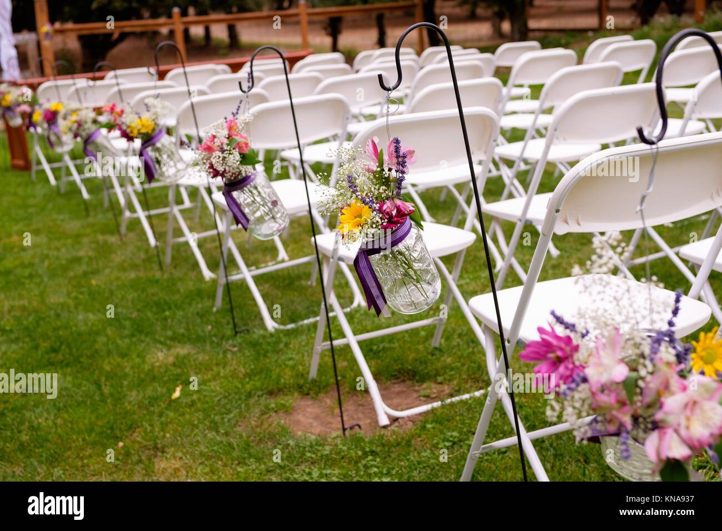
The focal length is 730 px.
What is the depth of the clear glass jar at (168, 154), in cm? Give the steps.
Edges: (155, 137), (177, 180)
Actual size: about 25.5 cm
Size in the image = sqrt((177 - 155)^2 + (180 - 137)^2) = 48 px
Distance from the camera = focal length * actual size / size in the image = 730 * 25.5 / 48 = 387.8 cm
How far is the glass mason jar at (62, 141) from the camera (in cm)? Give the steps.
Edges: (46, 140), (75, 140)
Actual size: about 23.5 cm
Size in the image = 75 - 46 = 29 px
Distance from the camera = focal length * actual size / size in the image = 730 * 23.5 / 29 = 591.6 cm
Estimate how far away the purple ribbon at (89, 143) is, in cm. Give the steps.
Edges: (97, 128), (91, 159)
Actual size: about 20.4 cm
Size in the image = sqrt((97 - 91)^2 + (159 - 128)^2) = 32 px
Distance from the camera = focal length * actual size / size in the image = 730 * 20.4 / 32 = 465.4 cm
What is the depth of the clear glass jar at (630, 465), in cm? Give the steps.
Edges: (600, 438), (659, 480)
Actual size: about 12.5 cm
Size in the image = sqrt((659 - 600)^2 + (480 - 438)^2) = 72 px
Distance from the camera = focal length * actual size / size in the image = 730 * 12.5 / 72 = 126.7 cm
